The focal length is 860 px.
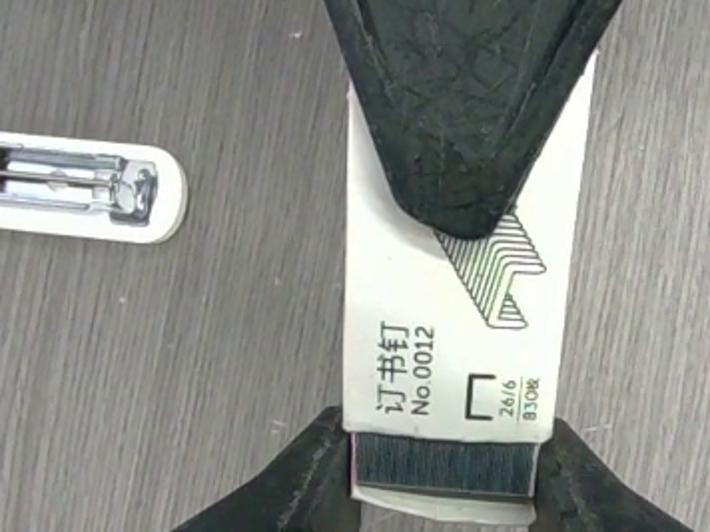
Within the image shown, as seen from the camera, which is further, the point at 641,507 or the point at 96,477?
the point at 96,477

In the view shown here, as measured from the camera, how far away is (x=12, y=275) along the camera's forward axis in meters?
0.283

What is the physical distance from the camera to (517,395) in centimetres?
11.9

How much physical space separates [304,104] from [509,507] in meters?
0.177

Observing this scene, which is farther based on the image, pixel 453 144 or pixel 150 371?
pixel 150 371

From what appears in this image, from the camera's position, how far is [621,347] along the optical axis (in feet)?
0.823

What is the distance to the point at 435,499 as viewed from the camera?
125 millimetres

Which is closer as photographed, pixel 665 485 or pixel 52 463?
pixel 665 485

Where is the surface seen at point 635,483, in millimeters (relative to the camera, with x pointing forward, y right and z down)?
(246, 84, 65)

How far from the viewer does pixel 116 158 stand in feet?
0.851

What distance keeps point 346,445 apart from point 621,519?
0.151ft

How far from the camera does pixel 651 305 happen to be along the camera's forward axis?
25.1cm

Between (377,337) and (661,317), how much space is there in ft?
0.520

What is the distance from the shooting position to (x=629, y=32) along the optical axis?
0.857 feet

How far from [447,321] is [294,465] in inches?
1.10

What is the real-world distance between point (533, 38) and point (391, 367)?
4.8 cm

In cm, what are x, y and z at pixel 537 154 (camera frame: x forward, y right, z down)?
(10.4, 2.2, -1.3)

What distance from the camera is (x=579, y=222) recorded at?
258mm

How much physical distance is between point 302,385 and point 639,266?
0.109 meters

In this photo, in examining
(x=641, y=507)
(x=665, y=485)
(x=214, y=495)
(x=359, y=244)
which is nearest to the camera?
(x=641, y=507)

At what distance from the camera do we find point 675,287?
250mm

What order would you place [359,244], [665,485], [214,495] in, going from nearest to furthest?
1. [359,244]
2. [665,485]
3. [214,495]

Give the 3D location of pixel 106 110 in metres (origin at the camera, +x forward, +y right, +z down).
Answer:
(0.284, -0.077, -0.048)
